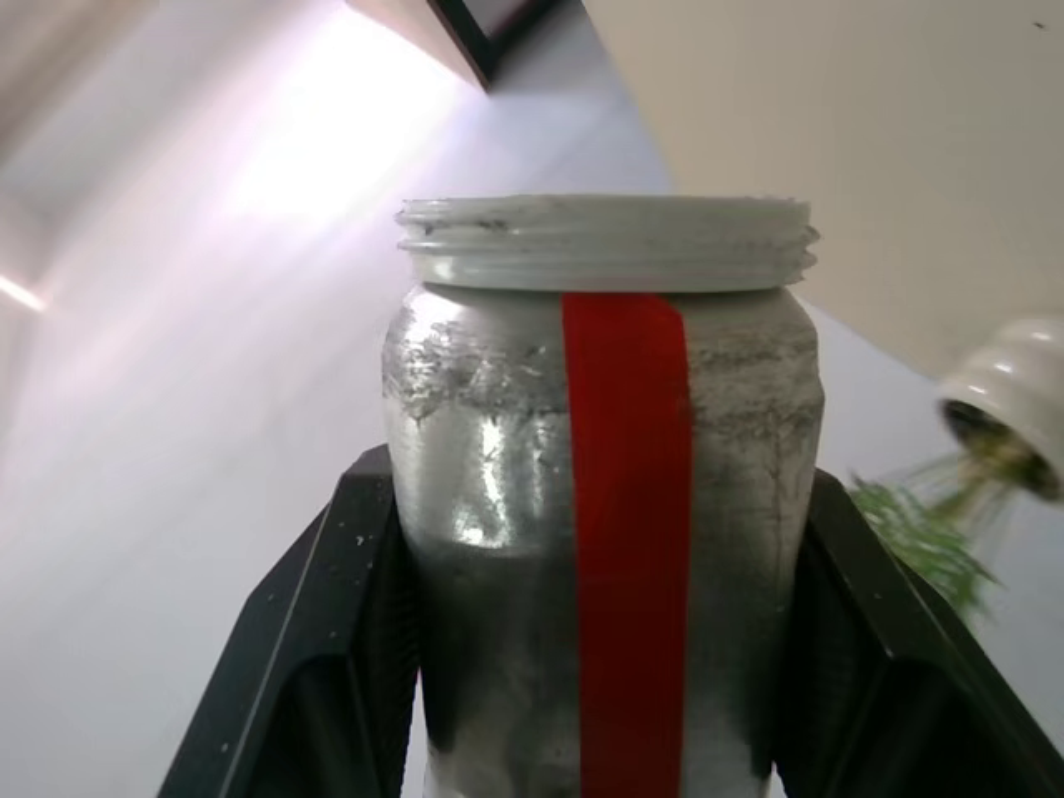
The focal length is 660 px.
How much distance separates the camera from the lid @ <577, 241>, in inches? 2.3 inches.
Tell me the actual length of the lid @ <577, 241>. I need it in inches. 1.6 inches.
